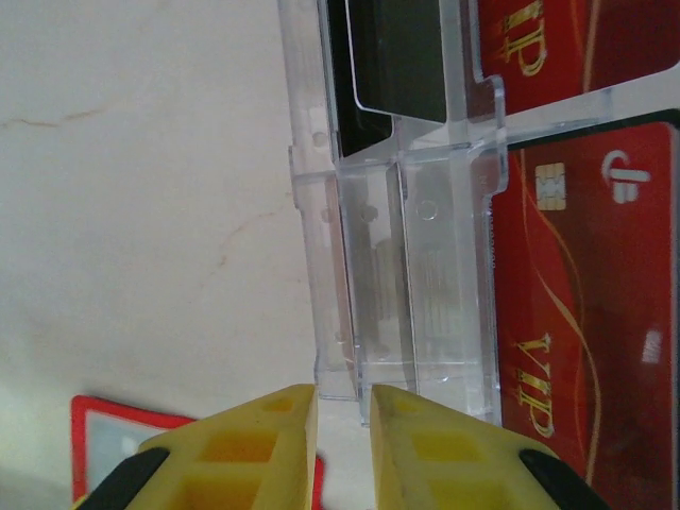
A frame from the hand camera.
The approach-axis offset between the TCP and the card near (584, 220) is 17 mm.
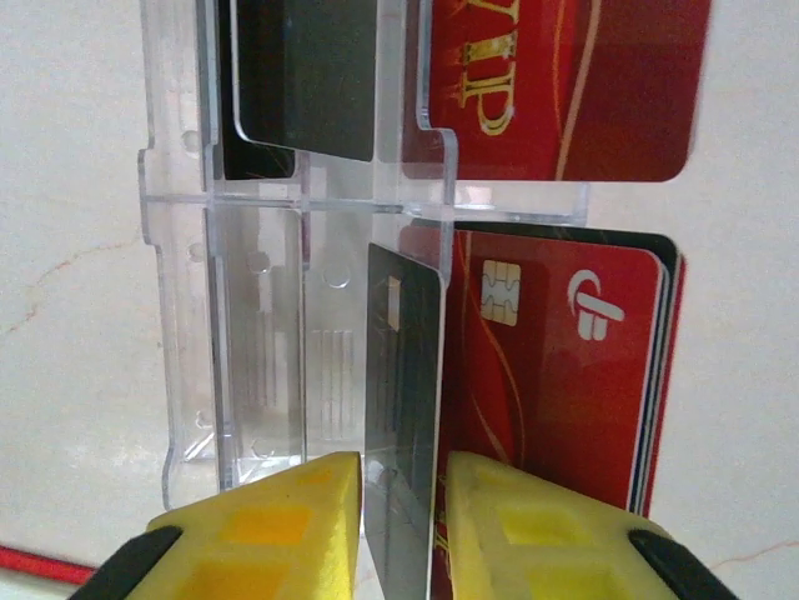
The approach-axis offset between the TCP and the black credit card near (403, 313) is 17 mm.
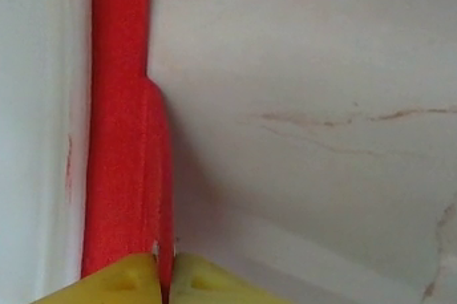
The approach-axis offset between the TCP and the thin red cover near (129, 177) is 31 mm.
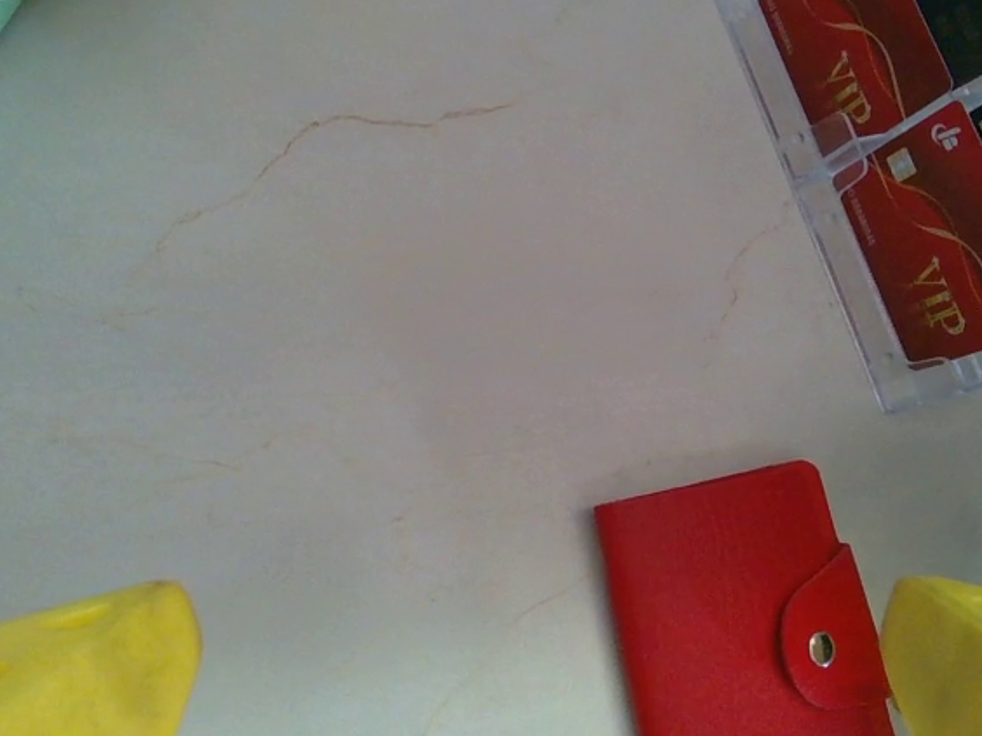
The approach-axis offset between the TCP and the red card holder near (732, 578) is 87 mm.
